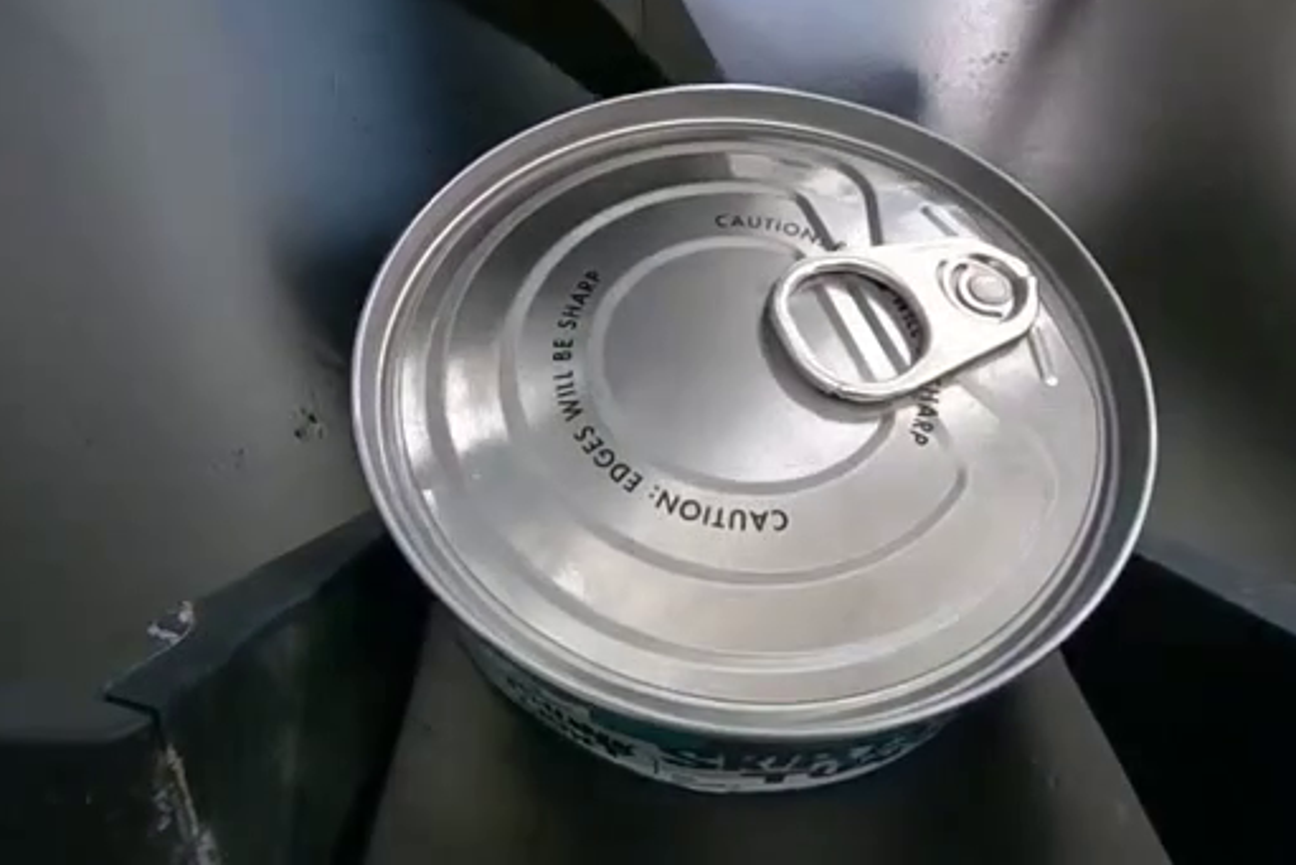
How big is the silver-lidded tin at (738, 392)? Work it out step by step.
Physical size ≈ 7.7 cm
Endpoints: (556, 121), (953, 710)
Size in the image = sqrt((953 - 556)^2 + (710 - 121)^2) = 710 px
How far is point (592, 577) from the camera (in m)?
0.08
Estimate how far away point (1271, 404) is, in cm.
14.3
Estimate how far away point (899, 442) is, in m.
0.08
